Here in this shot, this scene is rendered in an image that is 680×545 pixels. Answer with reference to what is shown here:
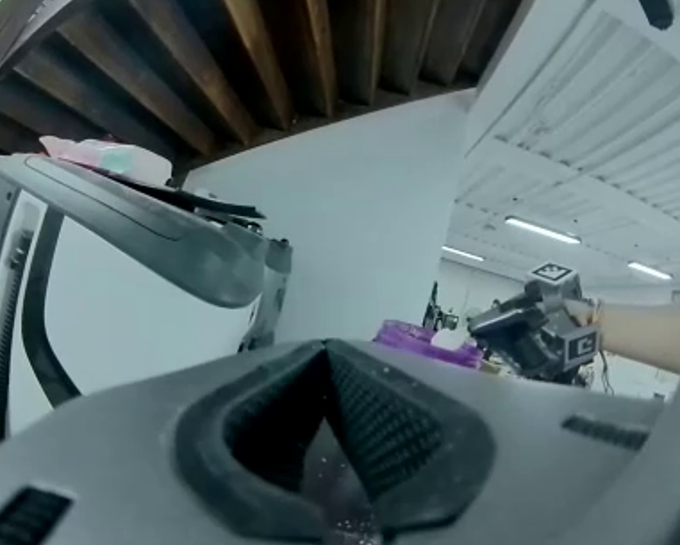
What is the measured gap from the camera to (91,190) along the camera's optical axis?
0.974 feet

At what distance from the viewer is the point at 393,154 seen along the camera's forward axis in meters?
1.516

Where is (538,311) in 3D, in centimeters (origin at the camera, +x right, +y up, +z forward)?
(27.7, -6.6, 34.4)

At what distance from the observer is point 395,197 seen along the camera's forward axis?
152.7 cm

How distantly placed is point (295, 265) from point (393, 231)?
0.597 m

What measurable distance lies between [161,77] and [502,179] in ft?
10.892

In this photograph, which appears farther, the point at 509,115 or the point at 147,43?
the point at 509,115

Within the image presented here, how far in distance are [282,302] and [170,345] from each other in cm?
108.9

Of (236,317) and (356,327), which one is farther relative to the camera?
(356,327)

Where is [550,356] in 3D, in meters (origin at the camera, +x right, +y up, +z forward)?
(0.280, -0.125, 0.321)

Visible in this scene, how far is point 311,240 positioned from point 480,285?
415.5 cm

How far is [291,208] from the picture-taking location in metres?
1.532

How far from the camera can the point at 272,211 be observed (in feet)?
5.040

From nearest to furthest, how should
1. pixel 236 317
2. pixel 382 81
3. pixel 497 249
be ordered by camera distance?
pixel 236 317 → pixel 382 81 → pixel 497 249

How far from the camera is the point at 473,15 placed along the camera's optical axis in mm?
854

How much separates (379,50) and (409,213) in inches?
36.07

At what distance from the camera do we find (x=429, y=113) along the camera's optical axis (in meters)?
1.504

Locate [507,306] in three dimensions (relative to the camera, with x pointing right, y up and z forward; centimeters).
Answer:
(25.0, -5.9, 38.1)

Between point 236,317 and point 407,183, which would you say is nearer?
point 236,317

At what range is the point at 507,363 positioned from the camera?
362mm

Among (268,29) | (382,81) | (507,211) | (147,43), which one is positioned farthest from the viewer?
(507,211)

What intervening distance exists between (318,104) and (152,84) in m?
0.915

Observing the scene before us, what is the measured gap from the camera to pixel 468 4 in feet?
2.637
